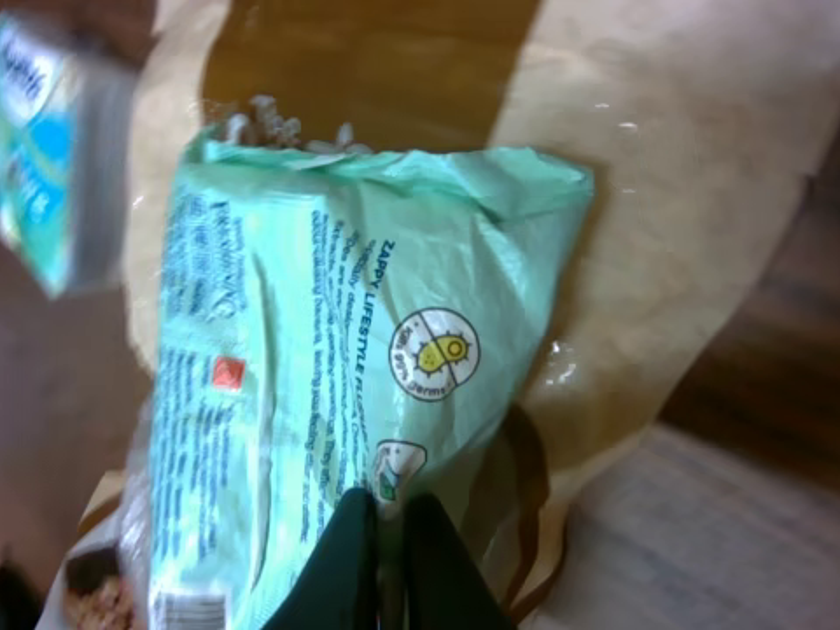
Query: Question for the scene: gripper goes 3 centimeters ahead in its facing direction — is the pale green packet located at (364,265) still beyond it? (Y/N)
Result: N.
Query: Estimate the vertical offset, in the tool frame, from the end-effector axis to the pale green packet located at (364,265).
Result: Up: 4.0 centimeters.
